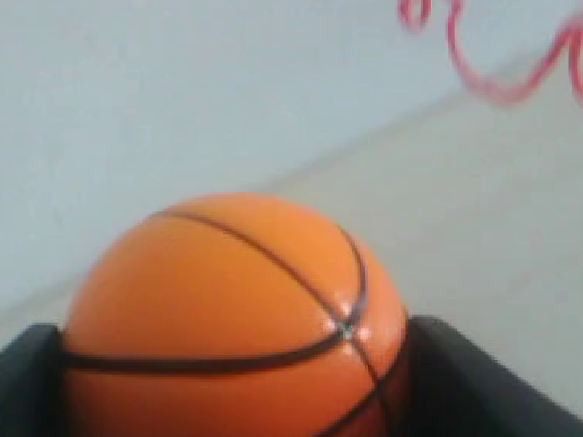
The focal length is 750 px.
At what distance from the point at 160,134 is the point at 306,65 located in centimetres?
6.6

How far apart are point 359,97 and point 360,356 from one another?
260 mm

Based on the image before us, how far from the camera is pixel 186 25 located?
26.1 centimetres

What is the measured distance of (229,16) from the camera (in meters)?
0.268

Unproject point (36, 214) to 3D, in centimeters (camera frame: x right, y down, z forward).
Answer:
(-10.3, -0.2, 29.8)

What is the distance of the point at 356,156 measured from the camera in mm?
343

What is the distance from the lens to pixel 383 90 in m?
0.349

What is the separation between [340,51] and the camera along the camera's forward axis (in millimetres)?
311

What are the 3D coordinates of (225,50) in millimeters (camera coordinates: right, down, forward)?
(-24, -62, 277)

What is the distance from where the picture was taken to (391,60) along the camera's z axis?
336mm

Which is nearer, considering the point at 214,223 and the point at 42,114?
the point at 214,223

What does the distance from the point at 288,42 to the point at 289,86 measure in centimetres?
2.5

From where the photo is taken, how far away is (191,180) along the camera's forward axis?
13.03 inches

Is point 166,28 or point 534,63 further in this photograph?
point 534,63

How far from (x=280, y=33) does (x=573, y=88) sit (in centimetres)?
14.5

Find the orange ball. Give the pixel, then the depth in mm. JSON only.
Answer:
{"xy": [236, 388], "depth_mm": 92}

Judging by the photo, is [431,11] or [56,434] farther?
[431,11]

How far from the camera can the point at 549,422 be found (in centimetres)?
8.8
